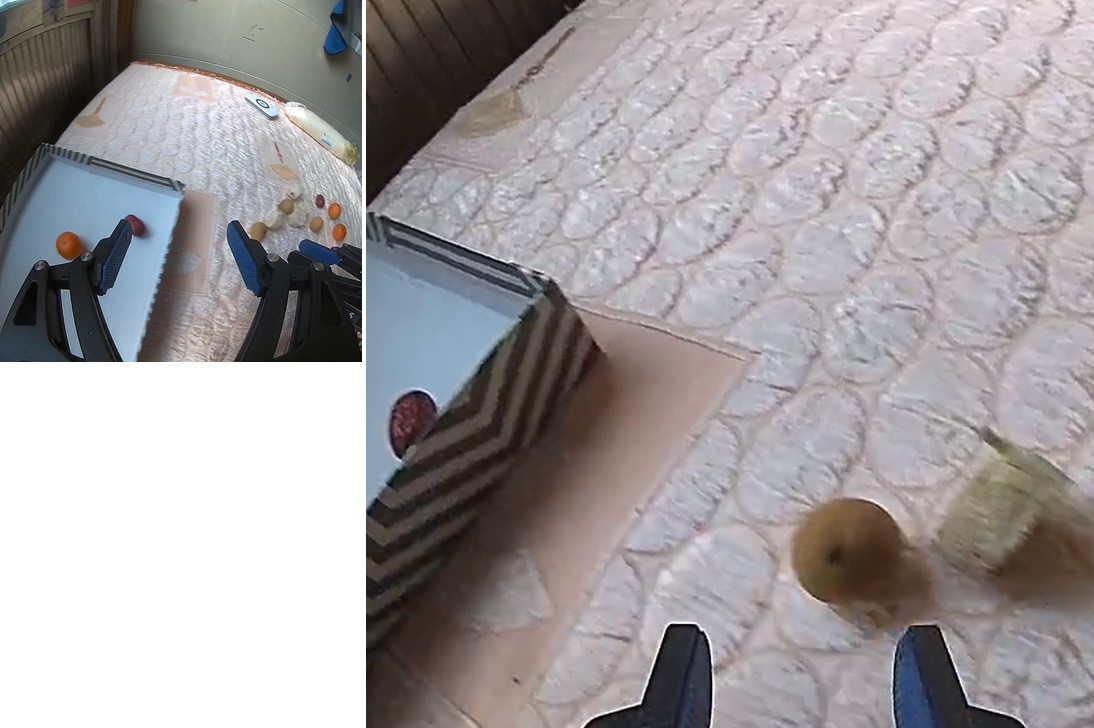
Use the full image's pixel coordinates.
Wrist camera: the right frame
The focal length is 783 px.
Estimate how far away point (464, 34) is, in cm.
50.1
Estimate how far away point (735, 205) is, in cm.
27.5
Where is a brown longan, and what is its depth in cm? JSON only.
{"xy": [847, 550], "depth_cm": 17.1}
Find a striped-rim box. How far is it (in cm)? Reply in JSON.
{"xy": [428, 498], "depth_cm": 21.1}
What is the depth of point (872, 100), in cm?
28.8
